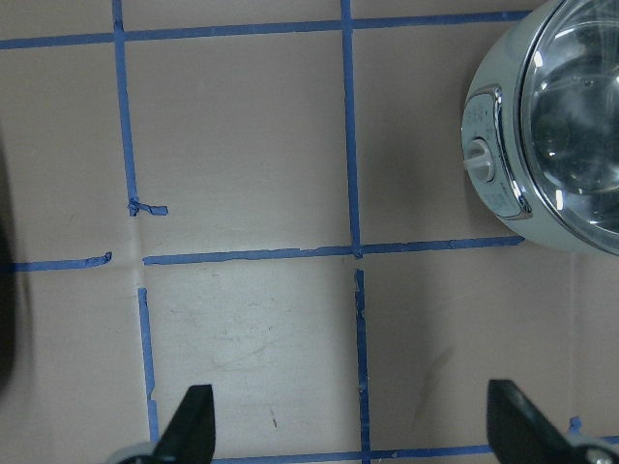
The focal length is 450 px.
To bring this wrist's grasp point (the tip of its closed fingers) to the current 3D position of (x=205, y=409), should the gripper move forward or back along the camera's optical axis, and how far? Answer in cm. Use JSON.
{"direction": "back", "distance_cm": 2.5}

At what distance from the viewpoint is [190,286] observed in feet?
1.621

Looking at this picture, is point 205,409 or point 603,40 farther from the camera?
point 603,40

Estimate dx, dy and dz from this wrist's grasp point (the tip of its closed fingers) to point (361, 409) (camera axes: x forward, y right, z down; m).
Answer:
(0.346, 0.042, 0.144)

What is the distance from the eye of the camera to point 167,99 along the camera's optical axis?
475 mm

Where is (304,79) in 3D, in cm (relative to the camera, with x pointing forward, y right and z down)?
(47.3, -1.0, -16.0)

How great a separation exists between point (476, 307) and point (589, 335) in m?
0.133

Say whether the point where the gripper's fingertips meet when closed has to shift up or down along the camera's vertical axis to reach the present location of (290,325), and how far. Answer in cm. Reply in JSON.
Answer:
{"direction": "down", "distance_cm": 4.6}

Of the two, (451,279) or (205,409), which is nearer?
(205,409)

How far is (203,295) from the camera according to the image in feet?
1.624

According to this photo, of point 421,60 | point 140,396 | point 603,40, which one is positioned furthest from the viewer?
point 140,396

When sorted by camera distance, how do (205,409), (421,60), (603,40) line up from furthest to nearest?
1. (421,60)
2. (603,40)
3. (205,409)

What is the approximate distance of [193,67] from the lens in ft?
1.547

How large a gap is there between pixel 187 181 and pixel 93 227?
115 mm

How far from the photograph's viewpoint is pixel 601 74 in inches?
16.55

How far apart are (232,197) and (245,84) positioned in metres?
0.120

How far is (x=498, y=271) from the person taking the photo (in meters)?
0.493

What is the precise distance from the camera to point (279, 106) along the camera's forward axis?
47.6 centimetres

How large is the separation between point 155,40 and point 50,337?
34.6 cm

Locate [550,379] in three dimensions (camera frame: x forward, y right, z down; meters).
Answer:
(0.504, 0.268, 0.168)

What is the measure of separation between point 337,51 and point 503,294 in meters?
0.319

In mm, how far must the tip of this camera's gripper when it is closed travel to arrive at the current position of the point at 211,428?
48

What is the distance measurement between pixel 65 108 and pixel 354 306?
1.239 ft

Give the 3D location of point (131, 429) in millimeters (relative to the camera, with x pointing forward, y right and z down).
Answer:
(509, -208, 227)

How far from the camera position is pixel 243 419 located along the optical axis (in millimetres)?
508

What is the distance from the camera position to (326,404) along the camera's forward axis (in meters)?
0.507
